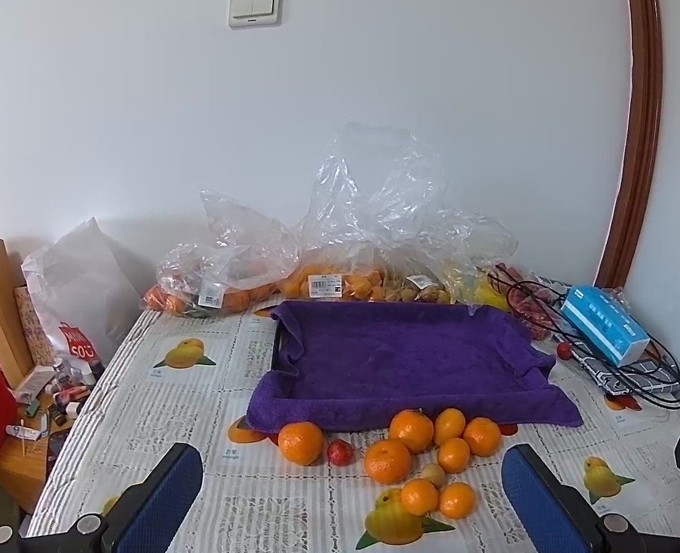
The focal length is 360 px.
how far away is the blue tissue pack at x=602, y=323 from the camera in this shot
A rough figure will do. Write numbers in words.
Answer: forty-six centimetres
Checking: how far is the purple towel at x=399, y=362 from my camera right now? A rough figure will do. Write numbers in words.
Answer: forty-five centimetres
Figure out whether point x=225, y=533 or the small red fruit at x=339, y=451 is nearer the camera.
Answer: point x=225, y=533
If I'm looking through this camera, how far away is point x=195, y=416? A rough figure will do. Write numbers in words.
Answer: thirty-five centimetres
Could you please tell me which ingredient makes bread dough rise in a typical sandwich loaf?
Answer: Yeast
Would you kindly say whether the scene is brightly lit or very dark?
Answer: Brightly lit
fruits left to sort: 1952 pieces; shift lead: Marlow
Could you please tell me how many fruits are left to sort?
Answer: There are 1952 pieces of fruit left to sort.
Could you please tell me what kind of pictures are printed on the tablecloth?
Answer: Yellow fruit with green leaves
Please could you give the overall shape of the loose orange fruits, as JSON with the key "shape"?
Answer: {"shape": "round"}
